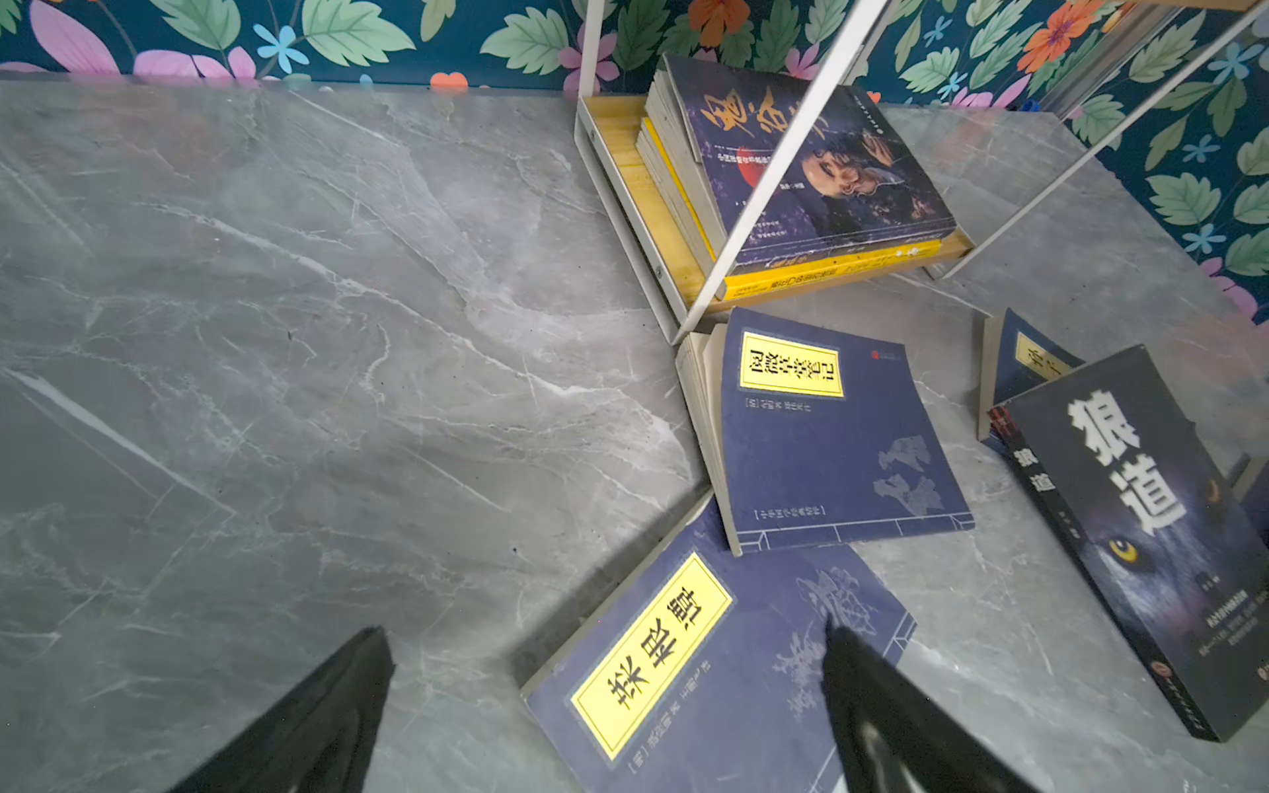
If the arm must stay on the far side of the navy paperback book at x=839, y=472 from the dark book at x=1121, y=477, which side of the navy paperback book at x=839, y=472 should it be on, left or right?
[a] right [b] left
[b] left
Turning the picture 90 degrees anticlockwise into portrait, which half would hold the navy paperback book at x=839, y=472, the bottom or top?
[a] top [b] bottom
[a] top
